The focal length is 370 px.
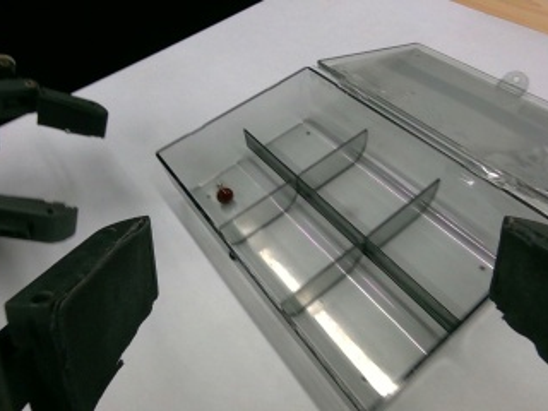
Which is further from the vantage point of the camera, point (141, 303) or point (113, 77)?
point (113, 77)

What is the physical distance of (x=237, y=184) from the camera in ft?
0.856

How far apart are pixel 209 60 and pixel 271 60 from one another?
6.2 centimetres

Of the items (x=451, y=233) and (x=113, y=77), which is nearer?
(x=451, y=233)

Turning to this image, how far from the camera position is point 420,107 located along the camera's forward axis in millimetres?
237

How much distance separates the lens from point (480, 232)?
20.4 centimetres

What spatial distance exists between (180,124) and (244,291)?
0.542ft

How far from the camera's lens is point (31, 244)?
260 millimetres

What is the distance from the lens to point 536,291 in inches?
2.87

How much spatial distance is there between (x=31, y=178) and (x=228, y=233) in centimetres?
18.1

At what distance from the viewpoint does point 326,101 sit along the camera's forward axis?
0.262 metres

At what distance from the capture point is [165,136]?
30.6 centimetres

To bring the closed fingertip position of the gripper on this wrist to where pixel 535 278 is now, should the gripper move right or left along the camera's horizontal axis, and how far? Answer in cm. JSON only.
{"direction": "right", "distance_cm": 4.0}

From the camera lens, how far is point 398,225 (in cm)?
20.9

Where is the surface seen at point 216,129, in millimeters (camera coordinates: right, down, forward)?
(-37, -50, 243)

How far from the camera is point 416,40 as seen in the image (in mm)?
331

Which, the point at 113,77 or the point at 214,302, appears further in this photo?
the point at 113,77

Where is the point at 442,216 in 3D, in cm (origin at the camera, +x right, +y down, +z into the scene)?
(10.1, 0.7, 21.8)

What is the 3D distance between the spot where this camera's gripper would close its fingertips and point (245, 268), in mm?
68

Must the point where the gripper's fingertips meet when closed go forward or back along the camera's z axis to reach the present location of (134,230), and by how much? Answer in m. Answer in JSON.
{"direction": "back", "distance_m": 0.032}

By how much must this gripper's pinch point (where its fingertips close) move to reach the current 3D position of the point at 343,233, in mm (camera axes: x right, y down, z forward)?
(27, 8, 103)

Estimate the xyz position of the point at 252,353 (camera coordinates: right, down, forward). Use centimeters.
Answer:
(-1.1, 7.7, 19.3)

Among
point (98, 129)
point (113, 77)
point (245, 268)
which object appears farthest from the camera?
point (113, 77)

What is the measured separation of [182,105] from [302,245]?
0.180 m

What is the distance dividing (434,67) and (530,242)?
0.873 ft

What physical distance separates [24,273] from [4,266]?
0.018 meters

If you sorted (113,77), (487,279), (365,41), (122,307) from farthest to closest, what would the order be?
(113,77)
(365,41)
(487,279)
(122,307)
